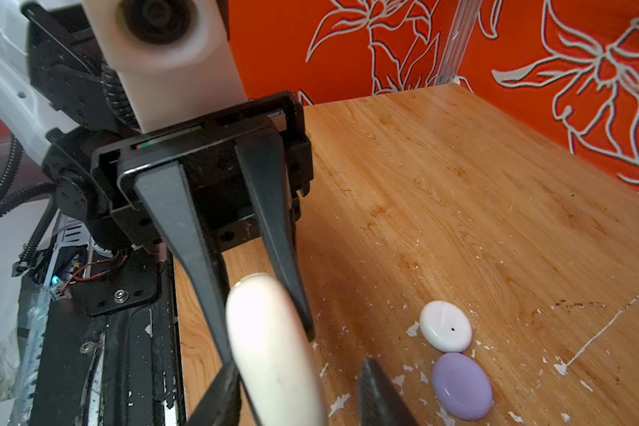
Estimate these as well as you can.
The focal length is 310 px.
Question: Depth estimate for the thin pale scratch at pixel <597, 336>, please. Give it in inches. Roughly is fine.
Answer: 13 in

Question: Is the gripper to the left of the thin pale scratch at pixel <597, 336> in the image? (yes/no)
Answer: yes

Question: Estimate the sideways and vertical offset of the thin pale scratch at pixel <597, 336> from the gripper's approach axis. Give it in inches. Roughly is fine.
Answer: right: 12 in and down: 7 in

